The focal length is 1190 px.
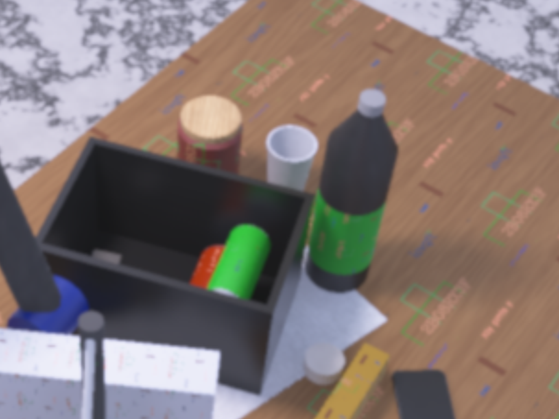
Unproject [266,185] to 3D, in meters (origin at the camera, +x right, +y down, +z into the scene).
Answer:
(-0.016, -0.030, 1.498)

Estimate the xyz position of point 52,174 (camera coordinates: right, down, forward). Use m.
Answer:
(-0.328, -0.052, 1.711)

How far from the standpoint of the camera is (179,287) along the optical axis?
1374 mm

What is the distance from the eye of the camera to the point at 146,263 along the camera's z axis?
161.0 cm

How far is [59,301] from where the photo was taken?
4.306 feet

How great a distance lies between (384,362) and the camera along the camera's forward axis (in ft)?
4.873

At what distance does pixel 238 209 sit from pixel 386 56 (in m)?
0.536

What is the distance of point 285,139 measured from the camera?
5.537 feet

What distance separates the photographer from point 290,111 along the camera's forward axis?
184.8cm

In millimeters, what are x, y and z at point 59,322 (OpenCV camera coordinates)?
(-244, 125, 1307)

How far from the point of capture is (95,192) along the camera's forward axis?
1.581 m

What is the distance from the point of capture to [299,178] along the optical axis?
1666 millimetres

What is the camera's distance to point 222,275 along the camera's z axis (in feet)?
4.714
